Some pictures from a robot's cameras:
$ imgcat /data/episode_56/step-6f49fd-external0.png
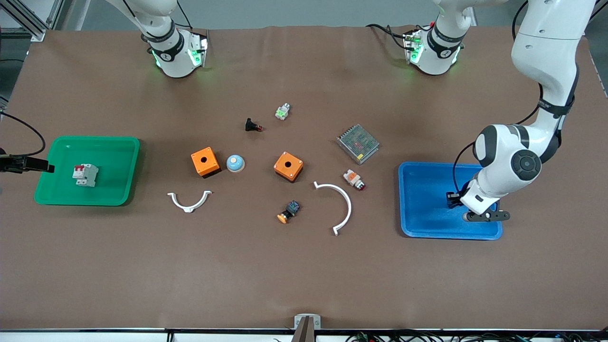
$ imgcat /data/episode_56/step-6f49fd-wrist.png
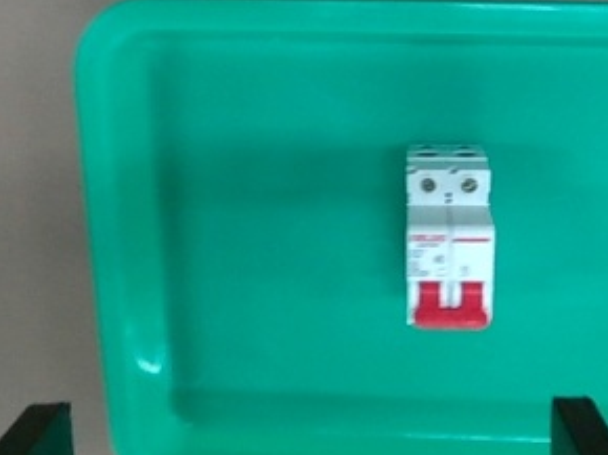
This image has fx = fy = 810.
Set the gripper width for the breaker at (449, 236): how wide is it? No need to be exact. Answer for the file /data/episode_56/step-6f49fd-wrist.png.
About 0.03 m
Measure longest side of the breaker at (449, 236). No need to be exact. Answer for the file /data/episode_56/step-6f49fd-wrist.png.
About 0.07 m
